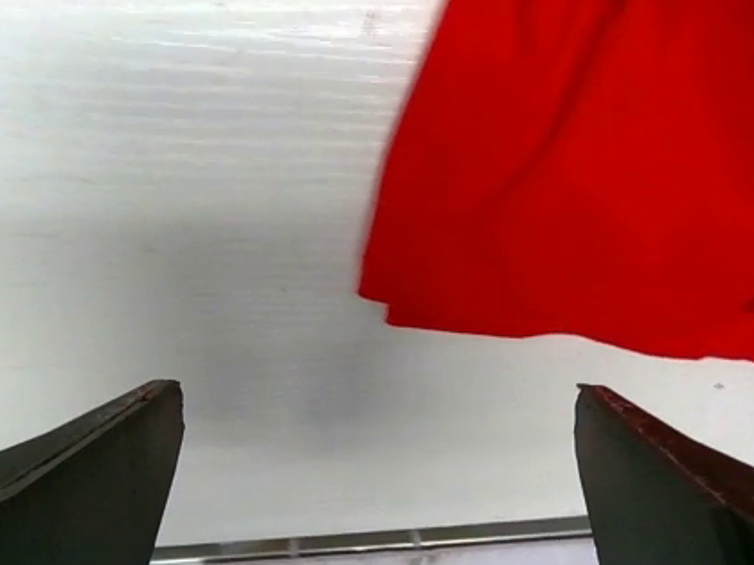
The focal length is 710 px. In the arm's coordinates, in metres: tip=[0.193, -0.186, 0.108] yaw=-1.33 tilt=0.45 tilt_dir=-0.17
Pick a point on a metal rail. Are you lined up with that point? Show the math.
Metal rail: pixel (380, 538)
Where the gripper would land: (330, 236)
Gap right in the image ~ 0.015 m
Gap up in the image ~ -0.141 m
Image right, in the arm's axes = (cos(yaw), sin(yaw)) = (cos(-1.33), sin(-1.33)) = (0.238, -0.971)
Image up, in the arm's axes = (-sin(yaw), cos(yaw)) = (0.971, 0.238)
Move = gap right * image right + gap up * image up = 0.015 * (0.238, -0.971) + (-0.141) * (0.971, 0.238) = (-0.133, -0.048) m
New position = tip + move = (0.193, -0.186) + (-0.133, -0.048) = (0.060, -0.234) m
Length of the move = sqrt((-0.133)**2 + (-0.048)**2) = 0.141 m
Lined up (within 0.02 m)? 0.141 >= 0.02, so no
